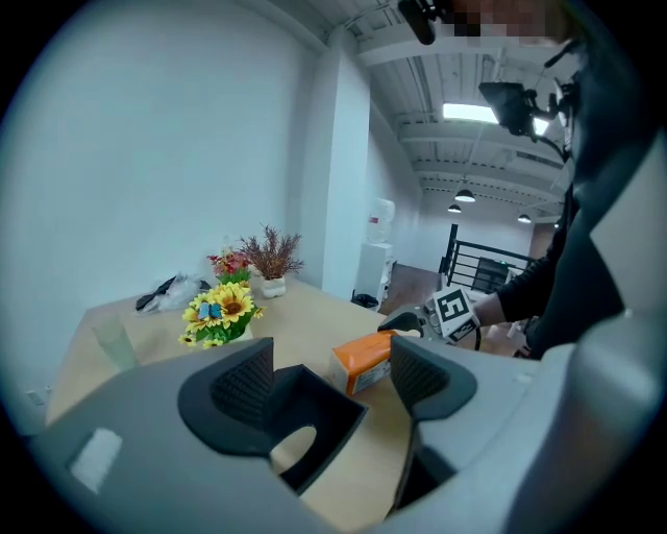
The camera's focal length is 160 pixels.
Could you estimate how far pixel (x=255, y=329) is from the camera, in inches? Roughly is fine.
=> 17 in
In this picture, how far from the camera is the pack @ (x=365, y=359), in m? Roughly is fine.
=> 0.26 m
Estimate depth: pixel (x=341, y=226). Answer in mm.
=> 1177 mm
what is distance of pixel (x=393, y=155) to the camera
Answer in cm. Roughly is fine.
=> 248 cm
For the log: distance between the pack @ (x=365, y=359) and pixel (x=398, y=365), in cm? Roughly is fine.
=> 22 cm
